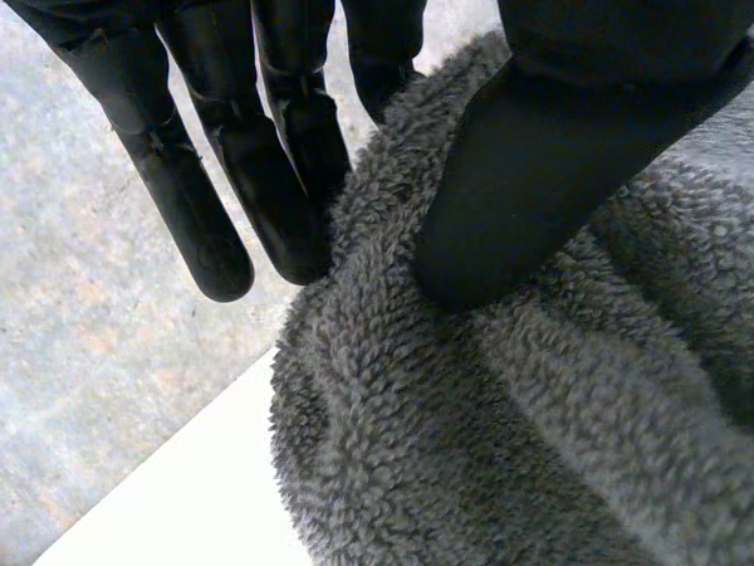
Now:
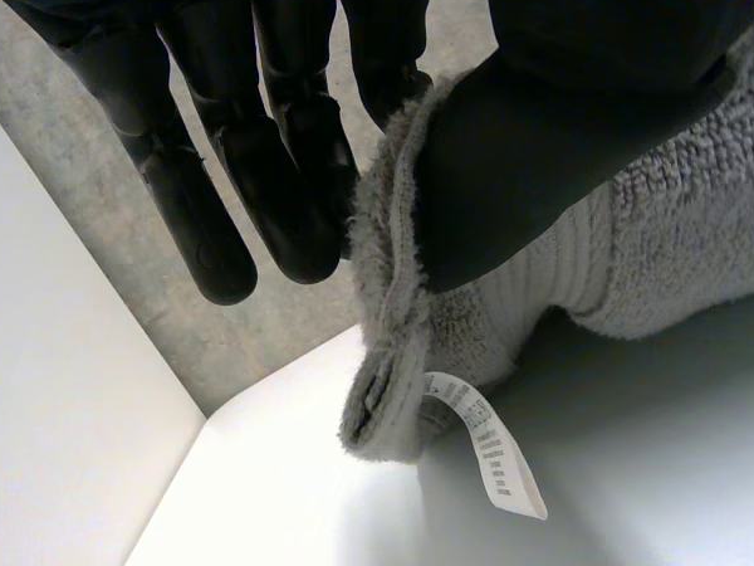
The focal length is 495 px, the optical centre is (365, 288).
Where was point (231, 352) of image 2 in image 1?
[28, 509]
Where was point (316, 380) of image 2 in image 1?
[122, 527]
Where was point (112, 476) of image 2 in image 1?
out of view
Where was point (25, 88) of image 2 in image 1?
out of view
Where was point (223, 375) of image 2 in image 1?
[22, 536]
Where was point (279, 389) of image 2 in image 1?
[87, 541]
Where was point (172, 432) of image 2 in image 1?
out of view
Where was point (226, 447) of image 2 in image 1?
out of view
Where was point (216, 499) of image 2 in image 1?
out of view
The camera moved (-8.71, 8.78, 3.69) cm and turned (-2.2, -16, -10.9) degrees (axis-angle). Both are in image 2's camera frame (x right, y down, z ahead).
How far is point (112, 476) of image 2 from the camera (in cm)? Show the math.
Same point in image 1: out of view, so can't triangulate
Depth: about 41.7 cm
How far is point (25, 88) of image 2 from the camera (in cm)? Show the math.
Same point in image 1: out of view, so can't triangulate
Depth: about 55.4 cm
